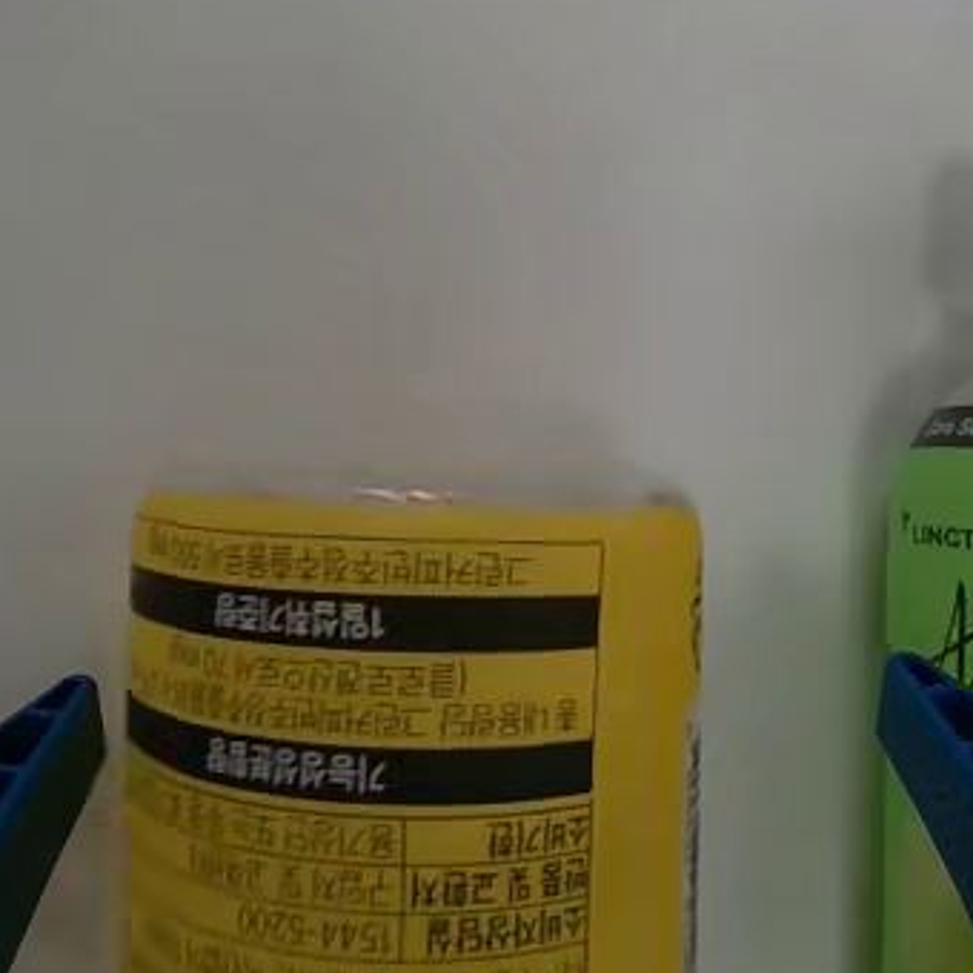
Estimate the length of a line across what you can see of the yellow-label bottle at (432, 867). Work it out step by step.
True span ≈ 5.7 cm
Edge pixels: (121, 862), (694, 873)
Span in the image = √((694 - 121)² + (873 - 862)²) = 573 px
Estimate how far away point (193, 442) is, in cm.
15.3
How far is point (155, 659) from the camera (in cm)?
10.7
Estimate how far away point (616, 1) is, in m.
0.18
